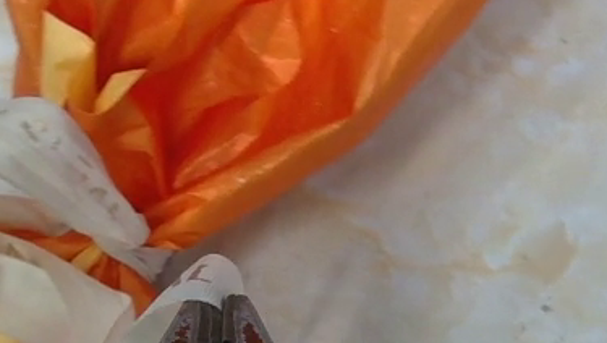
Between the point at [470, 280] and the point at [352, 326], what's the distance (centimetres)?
4.2 cm
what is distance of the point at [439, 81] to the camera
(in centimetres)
25.8 cm
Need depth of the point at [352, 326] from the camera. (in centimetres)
23.6 cm
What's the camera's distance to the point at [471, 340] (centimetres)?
22.8 cm
